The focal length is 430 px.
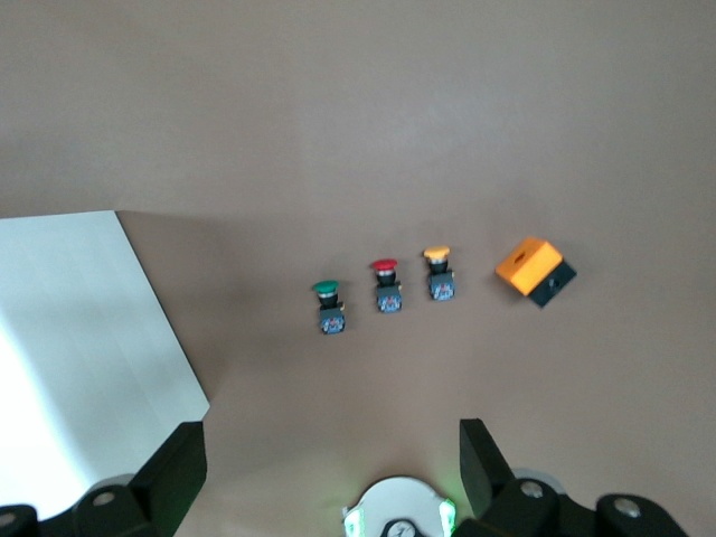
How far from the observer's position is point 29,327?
431mm

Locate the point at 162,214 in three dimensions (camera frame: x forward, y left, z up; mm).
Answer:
(663, 304, 86)

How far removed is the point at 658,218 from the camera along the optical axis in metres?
0.653

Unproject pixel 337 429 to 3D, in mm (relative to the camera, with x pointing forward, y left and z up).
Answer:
(728, 39, -267)

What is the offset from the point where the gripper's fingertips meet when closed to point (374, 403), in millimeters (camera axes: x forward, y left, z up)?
(554, -33, -161)

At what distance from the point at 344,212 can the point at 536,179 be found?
0.292 meters

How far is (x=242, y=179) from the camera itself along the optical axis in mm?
651

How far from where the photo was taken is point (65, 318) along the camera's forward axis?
18.92 inches

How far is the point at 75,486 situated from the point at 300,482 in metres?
0.395

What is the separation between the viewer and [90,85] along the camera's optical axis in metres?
0.627

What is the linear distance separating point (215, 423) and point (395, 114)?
57.8cm

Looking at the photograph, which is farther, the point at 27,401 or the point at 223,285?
the point at 223,285

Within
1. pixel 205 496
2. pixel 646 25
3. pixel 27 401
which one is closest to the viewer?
pixel 27 401

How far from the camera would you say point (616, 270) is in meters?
0.669

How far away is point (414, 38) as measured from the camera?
610 millimetres

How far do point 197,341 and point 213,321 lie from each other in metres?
0.045

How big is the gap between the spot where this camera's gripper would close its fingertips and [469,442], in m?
0.053

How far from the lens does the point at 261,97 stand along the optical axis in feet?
2.060

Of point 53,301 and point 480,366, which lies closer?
point 53,301

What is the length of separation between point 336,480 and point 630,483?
50.8 centimetres

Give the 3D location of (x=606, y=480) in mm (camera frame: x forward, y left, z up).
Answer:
(739, -424, -362)

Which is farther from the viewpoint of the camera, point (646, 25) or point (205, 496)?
point (205, 496)

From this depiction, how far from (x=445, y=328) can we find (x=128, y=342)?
461 mm

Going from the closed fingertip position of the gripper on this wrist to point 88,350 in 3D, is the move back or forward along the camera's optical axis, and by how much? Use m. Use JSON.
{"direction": "forward", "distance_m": 0.333}

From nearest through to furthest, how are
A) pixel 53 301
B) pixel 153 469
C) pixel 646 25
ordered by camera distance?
1. pixel 153 469
2. pixel 53 301
3. pixel 646 25

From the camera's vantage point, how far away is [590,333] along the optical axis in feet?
2.263

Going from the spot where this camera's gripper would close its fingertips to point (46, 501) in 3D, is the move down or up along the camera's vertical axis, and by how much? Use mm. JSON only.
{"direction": "down", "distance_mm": 173}
